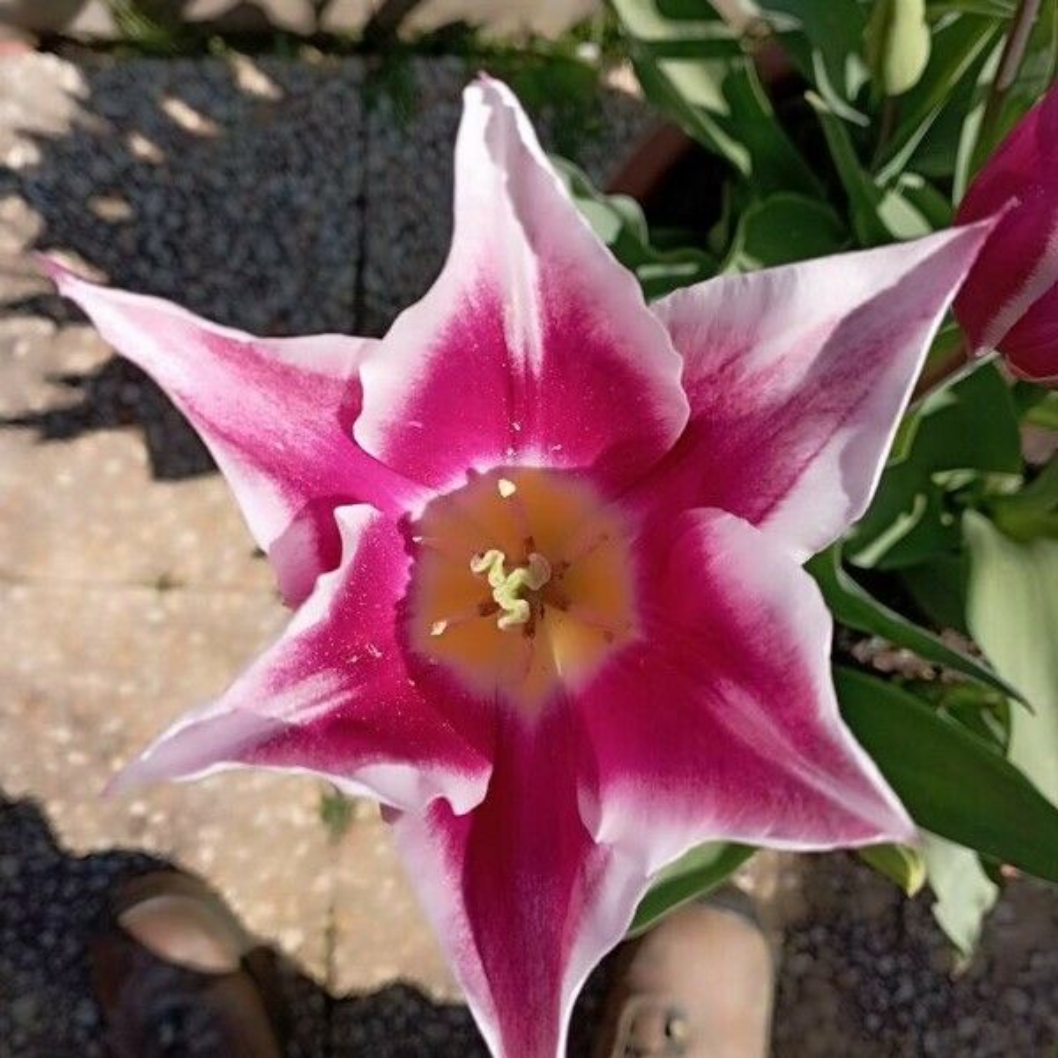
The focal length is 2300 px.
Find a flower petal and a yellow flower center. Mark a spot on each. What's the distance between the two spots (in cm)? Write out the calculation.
Flower petal: at (521, 332), depth ~ 29.9 cm
Yellow flower center: at (521, 582), depth ~ 33.2 cm
Difference in the image plane ~ 3.3 cm
Depth difference = 33.2 - 29.9 = 3.3 cm
Straight-line distance = sqrt(difference in the image plane**2 + depth difference**2) = sqrt(3.3**2 + 3.3**2) = 4.7 cm
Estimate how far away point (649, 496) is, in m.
0.32
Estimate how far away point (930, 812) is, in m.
0.37
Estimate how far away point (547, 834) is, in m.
0.31
